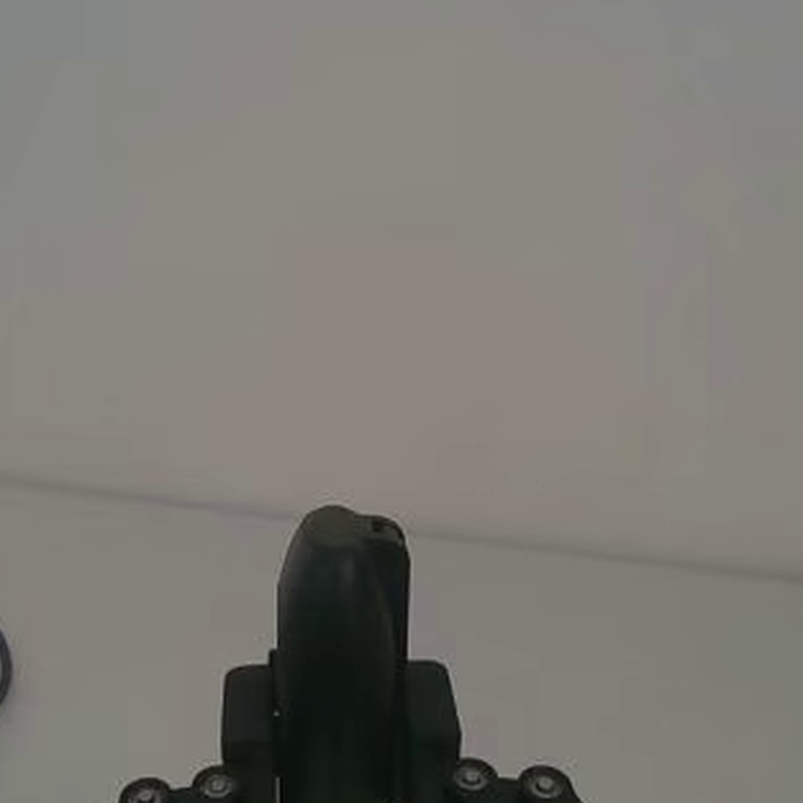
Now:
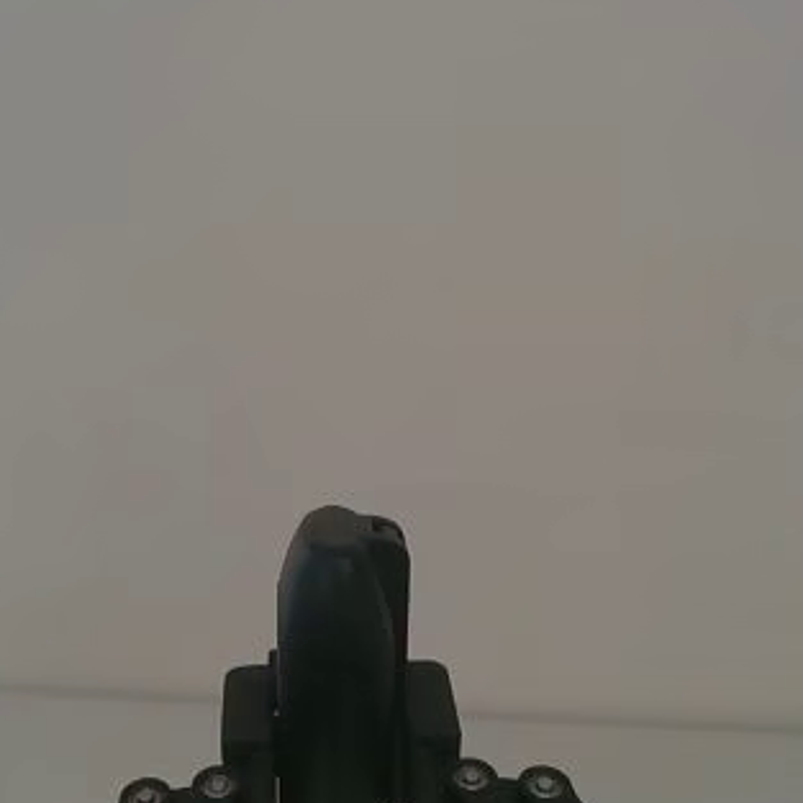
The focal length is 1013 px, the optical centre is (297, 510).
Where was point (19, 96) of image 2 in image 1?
out of view
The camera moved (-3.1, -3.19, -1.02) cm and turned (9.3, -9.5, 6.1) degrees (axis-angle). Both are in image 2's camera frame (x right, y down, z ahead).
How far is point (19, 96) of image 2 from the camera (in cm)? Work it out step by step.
Match in image 1: out of view, so can't triangulate
Estimated depth ~ 57.9 cm
